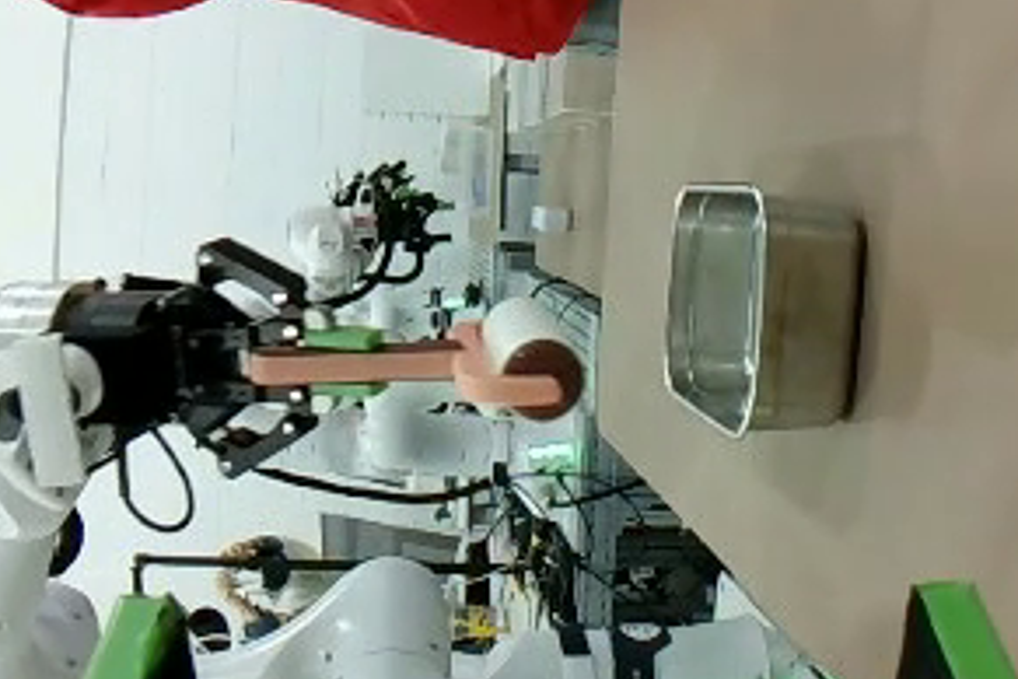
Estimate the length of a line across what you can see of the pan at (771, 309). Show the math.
Actual size: about 11.6 cm
Opposite edges: (755, 430), (772, 193)
Size in pixels = sqrt((772 - 755)^2 + (430 - 193)^2) = 238 px
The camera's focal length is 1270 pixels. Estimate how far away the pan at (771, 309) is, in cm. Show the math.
Distance = focal length * actual size / size in pixels = 1270 * 11.6 / 238 = 61.9 cm
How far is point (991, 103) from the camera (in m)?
0.49
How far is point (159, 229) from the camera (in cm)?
467.3
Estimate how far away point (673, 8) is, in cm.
103.4
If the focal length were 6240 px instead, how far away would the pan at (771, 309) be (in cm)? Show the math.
Distance = focal length * actual size / size in pixels = 6240 * 11.6 / 238 = 304.1 cm
